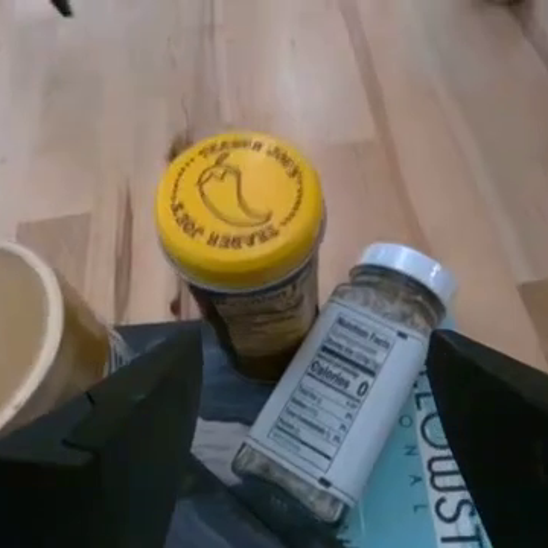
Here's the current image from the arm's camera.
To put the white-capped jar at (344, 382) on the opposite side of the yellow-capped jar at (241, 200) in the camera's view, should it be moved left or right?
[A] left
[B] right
A
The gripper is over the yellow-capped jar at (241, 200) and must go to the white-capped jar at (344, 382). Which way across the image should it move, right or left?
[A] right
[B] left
A
